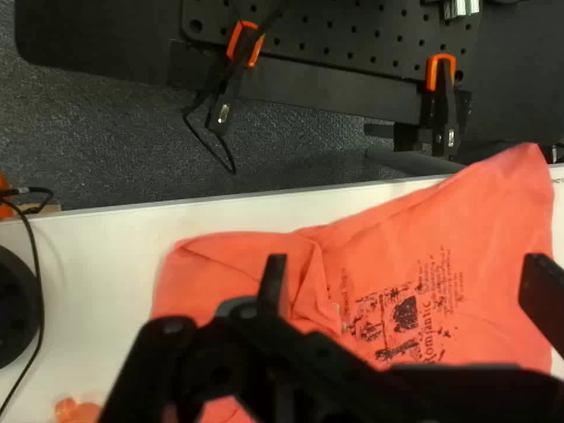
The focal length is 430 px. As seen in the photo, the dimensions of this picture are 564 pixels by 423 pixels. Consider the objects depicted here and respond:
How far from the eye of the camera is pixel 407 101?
0.482 m

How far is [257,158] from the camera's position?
134.0 cm

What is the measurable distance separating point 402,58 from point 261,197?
22.7 centimetres

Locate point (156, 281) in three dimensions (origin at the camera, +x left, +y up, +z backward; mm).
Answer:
(150, -84, -534)

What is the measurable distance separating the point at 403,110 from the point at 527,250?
0.307m

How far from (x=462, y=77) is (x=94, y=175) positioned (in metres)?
1.087

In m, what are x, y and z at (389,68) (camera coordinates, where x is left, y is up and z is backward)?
(-0.116, 0.155, -0.458)

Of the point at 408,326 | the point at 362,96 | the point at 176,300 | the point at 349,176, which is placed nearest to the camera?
the point at 362,96

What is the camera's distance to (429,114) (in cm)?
48.2

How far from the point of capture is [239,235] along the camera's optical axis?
1.698ft

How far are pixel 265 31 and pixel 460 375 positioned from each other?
40.0 cm

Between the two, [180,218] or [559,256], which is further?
[559,256]

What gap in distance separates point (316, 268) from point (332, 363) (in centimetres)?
44.5

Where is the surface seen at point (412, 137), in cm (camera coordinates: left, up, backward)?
(-16.1, 9.2, -52.1)

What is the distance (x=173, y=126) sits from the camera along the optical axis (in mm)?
1276

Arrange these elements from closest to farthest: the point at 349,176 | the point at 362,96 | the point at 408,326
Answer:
the point at 362,96
the point at 408,326
the point at 349,176

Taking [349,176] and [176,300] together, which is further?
[349,176]

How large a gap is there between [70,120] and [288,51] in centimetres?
98.3

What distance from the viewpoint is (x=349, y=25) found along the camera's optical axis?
0.440 metres

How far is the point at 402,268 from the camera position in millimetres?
581

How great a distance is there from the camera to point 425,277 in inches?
23.28

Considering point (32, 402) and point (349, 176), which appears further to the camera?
point (349, 176)

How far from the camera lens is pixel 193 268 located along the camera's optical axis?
0.526 meters
